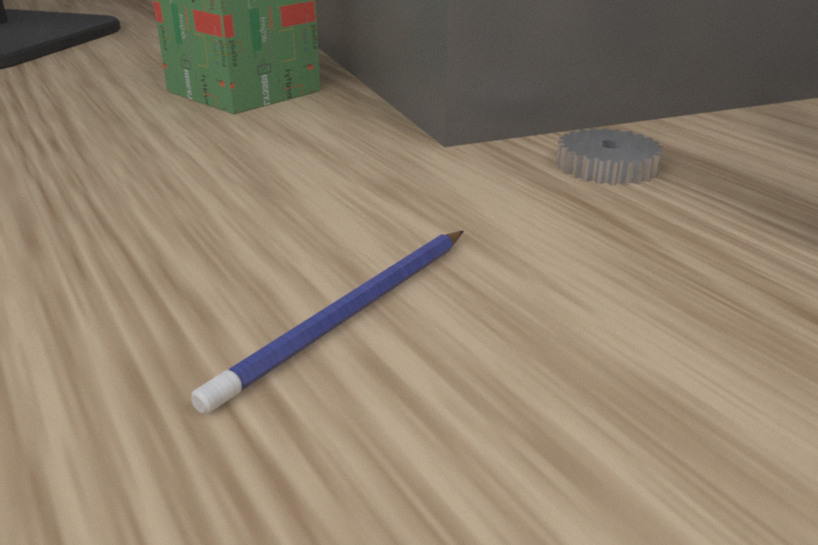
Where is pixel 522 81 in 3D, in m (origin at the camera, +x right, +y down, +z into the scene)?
(0.060, -0.101, 0.393)

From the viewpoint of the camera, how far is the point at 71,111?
44.7 centimetres

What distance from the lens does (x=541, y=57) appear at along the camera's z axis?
39.1 centimetres

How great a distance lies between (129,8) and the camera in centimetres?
74.4

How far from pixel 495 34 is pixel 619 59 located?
3.15 inches

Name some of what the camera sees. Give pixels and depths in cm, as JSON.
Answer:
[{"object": "pencil", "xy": [317, 326], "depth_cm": 23.3}]

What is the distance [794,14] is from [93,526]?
1.492ft

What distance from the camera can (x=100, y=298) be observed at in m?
0.26

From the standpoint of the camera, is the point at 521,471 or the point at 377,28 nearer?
the point at 521,471

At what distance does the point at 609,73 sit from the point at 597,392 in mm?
250

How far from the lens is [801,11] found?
0.44 m

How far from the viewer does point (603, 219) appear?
0.32m

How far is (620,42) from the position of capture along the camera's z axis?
0.40 metres

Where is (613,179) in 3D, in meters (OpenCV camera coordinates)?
(0.095, -0.043, 0.348)

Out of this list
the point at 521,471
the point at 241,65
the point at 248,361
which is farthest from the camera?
the point at 241,65

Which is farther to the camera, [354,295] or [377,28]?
[377,28]

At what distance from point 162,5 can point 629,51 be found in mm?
276

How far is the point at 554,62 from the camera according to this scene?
15.55 inches
